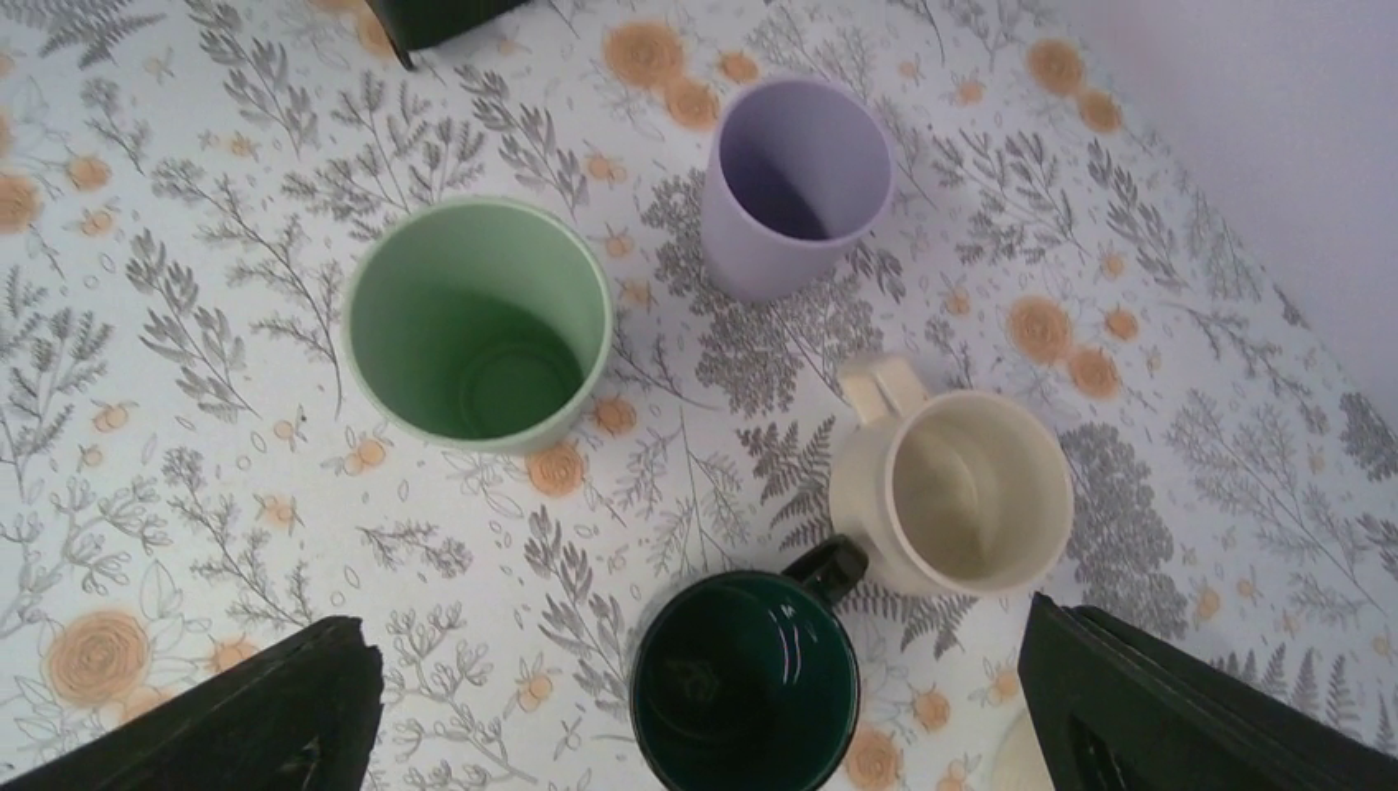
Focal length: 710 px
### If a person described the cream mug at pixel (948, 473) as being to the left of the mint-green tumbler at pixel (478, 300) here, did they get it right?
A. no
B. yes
A

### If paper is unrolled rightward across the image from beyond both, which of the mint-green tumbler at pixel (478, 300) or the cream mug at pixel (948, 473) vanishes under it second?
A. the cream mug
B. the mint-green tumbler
A

